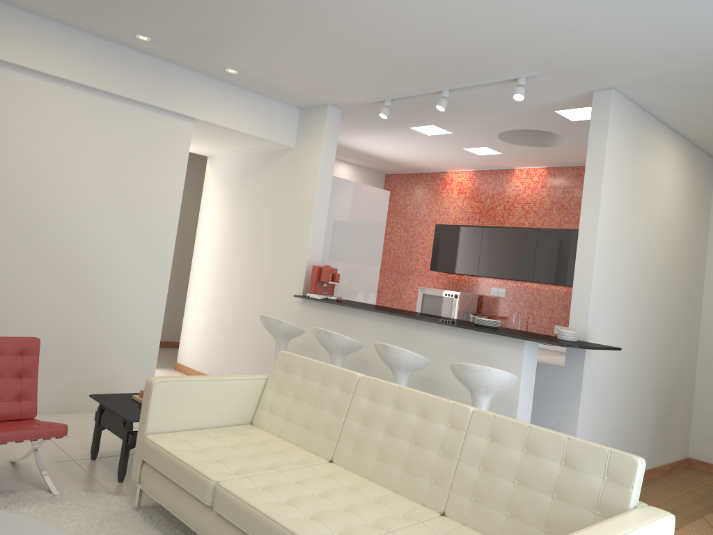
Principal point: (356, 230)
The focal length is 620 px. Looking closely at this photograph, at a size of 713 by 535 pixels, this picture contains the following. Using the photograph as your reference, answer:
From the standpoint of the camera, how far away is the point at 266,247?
22.3 feet

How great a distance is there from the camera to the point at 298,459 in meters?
3.39

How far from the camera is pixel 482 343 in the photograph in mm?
4604

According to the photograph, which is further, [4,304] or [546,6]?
[4,304]

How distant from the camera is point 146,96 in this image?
18.1ft

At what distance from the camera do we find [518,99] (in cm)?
483

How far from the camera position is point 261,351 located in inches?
259

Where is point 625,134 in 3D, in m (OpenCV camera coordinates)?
(2.18, -0.78, 5.00)

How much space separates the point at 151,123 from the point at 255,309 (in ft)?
7.50

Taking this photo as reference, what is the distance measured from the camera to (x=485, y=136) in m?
6.85

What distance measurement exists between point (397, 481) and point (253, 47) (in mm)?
3501

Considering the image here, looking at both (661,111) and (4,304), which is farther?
(661,111)

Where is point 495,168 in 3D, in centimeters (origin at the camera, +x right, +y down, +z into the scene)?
(191, -86, 848)

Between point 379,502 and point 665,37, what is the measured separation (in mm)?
3216

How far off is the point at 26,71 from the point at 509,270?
5.62m

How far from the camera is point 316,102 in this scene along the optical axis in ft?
20.8

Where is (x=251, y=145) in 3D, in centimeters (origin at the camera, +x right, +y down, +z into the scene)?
(-117, -95, 685)

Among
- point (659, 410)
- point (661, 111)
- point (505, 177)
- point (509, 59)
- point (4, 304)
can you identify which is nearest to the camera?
point (509, 59)

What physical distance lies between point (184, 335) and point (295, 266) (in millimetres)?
2320

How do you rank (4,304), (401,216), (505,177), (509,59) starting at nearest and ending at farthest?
(509,59), (4,304), (505,177), (401,216)

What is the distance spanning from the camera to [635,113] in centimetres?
511

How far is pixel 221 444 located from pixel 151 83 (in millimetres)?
3440
